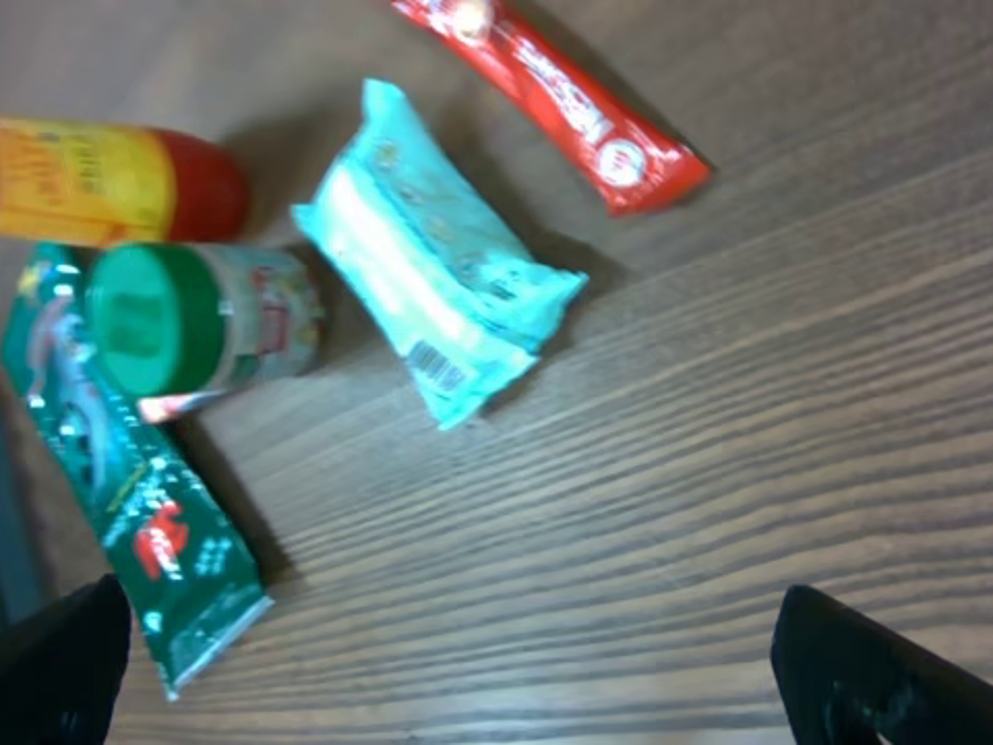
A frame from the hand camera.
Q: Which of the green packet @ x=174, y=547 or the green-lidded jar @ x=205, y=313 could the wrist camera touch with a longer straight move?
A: the green packet
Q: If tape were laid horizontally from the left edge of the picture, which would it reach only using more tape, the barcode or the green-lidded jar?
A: the barcode
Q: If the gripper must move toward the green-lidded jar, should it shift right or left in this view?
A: left
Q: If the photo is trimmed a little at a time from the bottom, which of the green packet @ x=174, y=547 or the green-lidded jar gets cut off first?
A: the green packet
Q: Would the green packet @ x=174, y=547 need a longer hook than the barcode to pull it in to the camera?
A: yes
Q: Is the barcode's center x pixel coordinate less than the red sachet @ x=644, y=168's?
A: yes
